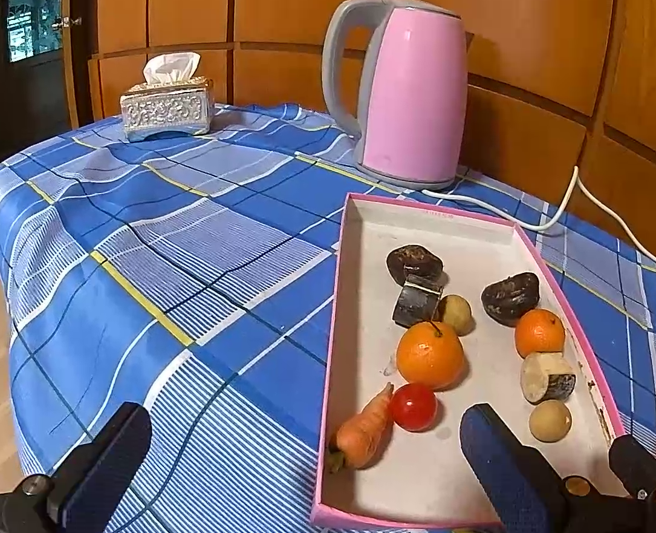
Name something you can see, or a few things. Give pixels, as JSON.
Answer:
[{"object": "pink-rimmed white tray", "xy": [336, 358]}]

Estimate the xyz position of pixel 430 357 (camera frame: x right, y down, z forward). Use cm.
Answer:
(5.9, 5.0, 20.0)

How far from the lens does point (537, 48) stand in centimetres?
43.4

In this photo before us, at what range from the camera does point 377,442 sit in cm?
16.9

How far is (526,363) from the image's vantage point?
21.6 centimetres

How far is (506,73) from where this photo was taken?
1.588 feet

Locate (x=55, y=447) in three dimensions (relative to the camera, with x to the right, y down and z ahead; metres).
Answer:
(-0.204, 0.133, 0.198)

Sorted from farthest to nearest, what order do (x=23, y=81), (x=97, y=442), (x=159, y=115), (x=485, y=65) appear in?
(x=23, y=81) > (x=159, y=115) > (x=485, y=65) > (x=97, y=442)

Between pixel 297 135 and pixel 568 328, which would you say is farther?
pixel 297 135

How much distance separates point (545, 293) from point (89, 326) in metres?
0.383

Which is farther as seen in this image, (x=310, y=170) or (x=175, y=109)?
(x=175, y=109)

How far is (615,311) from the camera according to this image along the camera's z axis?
1.051 ft

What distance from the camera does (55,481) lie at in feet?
0.182

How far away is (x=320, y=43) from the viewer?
2.115 feet

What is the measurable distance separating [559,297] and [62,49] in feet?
7.340

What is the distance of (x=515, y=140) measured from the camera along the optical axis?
1.732 ft

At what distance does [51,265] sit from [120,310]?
132 mm

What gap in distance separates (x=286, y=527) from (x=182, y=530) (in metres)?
0.066
